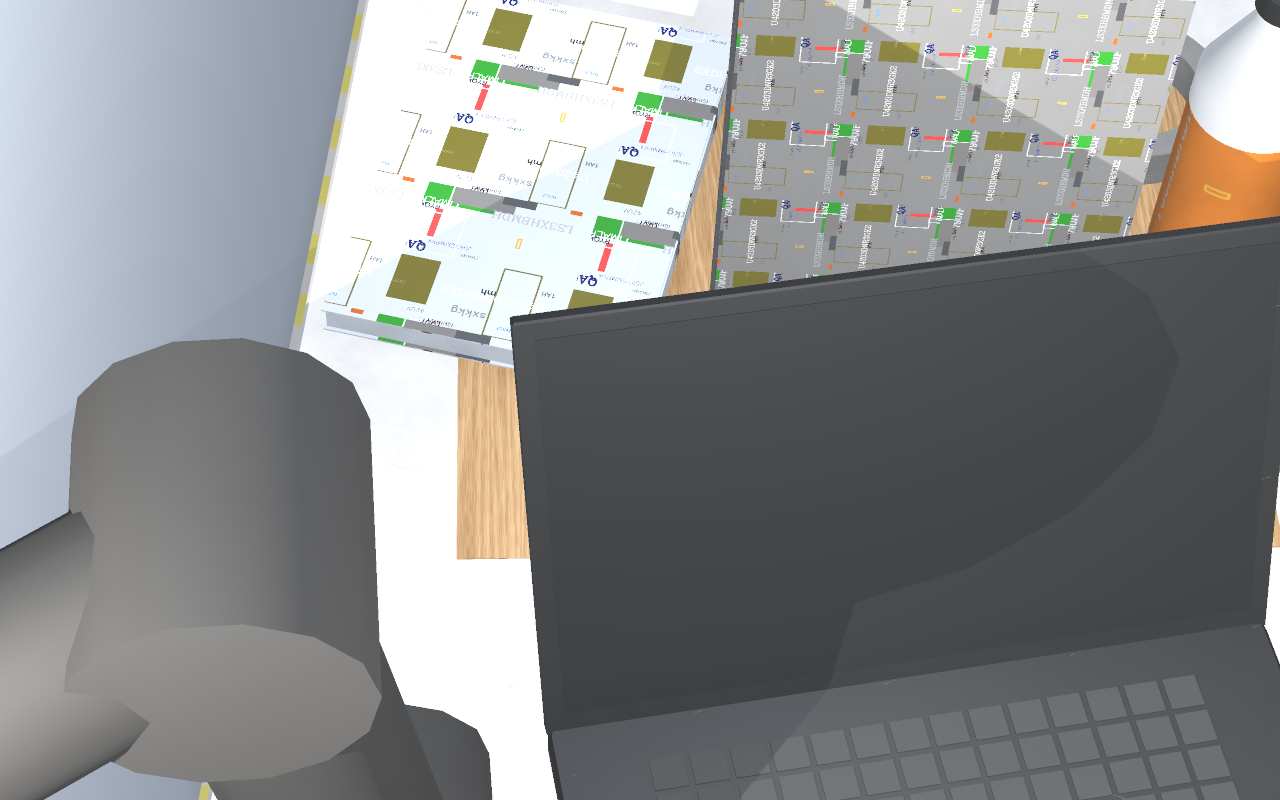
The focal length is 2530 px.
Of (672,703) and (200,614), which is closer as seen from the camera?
(200,614)

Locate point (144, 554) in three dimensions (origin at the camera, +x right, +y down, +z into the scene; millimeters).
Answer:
(-141, 44, 720)

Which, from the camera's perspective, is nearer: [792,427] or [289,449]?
[289,449]

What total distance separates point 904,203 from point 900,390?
11.2 cm

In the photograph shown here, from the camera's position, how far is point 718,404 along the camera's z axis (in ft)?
3.61

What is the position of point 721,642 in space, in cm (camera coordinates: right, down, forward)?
(3.7, 11.1, 116.2)

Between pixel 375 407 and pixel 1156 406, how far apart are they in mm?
396

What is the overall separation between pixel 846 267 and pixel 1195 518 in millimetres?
203

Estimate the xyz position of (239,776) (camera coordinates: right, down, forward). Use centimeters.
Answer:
(-12.3, 11.5, 77.5)

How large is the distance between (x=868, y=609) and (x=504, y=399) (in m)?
0.24

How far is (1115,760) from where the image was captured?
1.17m

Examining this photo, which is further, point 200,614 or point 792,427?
point 792,427

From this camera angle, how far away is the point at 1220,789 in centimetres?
116.2

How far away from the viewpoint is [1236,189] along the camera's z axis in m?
1.27

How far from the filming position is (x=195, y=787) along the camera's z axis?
212.0cm

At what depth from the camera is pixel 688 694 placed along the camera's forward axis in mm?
1173

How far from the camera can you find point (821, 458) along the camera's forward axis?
1.12 metres

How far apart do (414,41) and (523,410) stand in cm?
42.2

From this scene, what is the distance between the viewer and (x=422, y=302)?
1.31 meters

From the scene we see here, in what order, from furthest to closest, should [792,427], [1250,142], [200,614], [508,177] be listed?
[508,177] > [1250,142] > [792,427] > [200,614]

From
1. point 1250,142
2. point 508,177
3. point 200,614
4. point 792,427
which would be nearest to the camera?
point 200,614

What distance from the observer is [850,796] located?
3.786 ft

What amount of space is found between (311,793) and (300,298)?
1666mm
